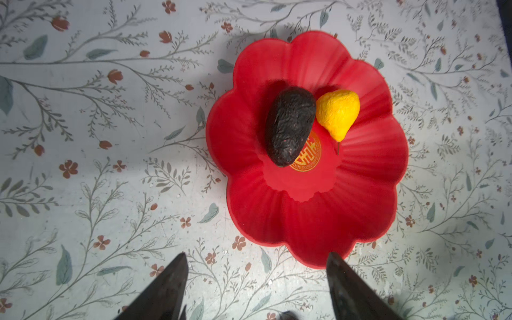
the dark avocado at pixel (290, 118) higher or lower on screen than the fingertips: Higher
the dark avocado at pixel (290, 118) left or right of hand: Right
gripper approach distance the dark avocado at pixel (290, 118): 133 millimeters
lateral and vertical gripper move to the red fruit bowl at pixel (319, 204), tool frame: 88 millimeters right and 74 millimeters down
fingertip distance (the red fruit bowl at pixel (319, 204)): 175 millimeters
